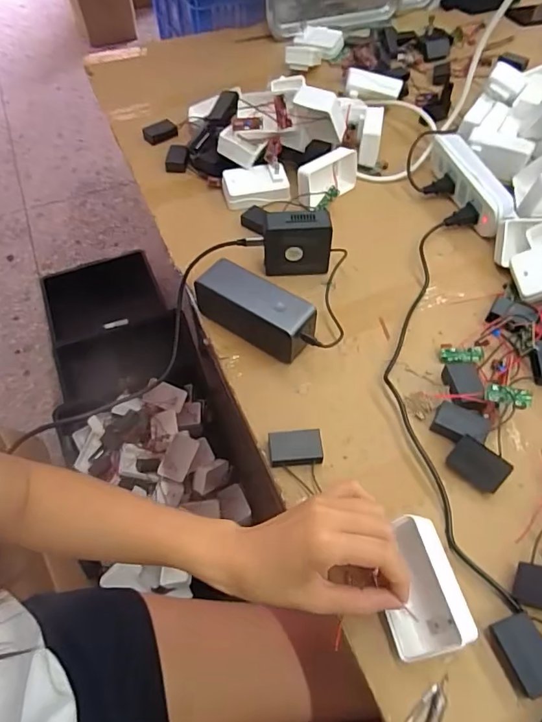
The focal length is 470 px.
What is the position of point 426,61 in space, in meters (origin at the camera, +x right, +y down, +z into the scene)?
(0.278, -0.538, 0.847)

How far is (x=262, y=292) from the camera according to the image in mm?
485

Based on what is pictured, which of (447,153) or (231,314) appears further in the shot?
(447,153)

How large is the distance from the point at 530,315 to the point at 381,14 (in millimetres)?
793

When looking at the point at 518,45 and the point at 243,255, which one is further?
the point at 518,45

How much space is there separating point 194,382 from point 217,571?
0.764 metres

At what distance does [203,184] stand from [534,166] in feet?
1.484

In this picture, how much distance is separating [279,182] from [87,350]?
76.7 centimetres

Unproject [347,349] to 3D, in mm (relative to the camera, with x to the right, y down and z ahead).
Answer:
(82, -12, 507)

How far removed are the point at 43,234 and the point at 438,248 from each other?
1520 millimetres

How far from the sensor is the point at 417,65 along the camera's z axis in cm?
85.0

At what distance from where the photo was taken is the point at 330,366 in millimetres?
496

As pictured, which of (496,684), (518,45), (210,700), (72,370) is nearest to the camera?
(496,684)

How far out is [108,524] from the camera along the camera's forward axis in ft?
1.216

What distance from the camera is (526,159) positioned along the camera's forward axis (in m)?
0.637

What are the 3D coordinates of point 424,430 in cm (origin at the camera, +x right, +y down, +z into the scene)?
(14.8, 6.7, 45.5)

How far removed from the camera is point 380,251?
0.590m

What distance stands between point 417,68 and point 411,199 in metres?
0.368

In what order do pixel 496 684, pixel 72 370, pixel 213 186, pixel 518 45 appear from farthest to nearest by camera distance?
pixel 72 370, pixel 518 45, pixel 213 186, pixel 496 684

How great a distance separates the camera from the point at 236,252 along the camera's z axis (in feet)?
1.885

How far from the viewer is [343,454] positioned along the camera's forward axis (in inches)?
17.46

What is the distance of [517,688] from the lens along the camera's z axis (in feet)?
1.107

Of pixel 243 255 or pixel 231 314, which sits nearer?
pixel 231 314
